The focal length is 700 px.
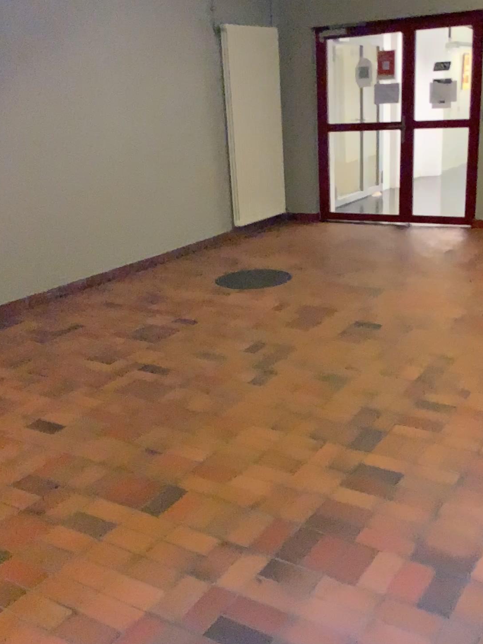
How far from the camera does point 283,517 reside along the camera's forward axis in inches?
103

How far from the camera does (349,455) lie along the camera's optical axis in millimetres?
3030

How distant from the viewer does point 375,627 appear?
2.03m

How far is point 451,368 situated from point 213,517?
183 centimetres

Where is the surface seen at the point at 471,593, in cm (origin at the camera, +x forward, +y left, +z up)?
(214, -71, -84)

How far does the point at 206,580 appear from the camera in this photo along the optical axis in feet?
7.52

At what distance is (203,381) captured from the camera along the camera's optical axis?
3907 mm

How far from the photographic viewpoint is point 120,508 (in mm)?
2735

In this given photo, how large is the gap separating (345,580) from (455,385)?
1.68 meters

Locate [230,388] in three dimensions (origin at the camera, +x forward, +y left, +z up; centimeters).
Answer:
(380, 6, -36)

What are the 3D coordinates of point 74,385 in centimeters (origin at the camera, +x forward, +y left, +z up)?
(398, 94, -36)

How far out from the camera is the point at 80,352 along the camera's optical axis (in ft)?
14.7

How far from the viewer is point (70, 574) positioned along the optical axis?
7.77 feet

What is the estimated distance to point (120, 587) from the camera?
2.29 metres
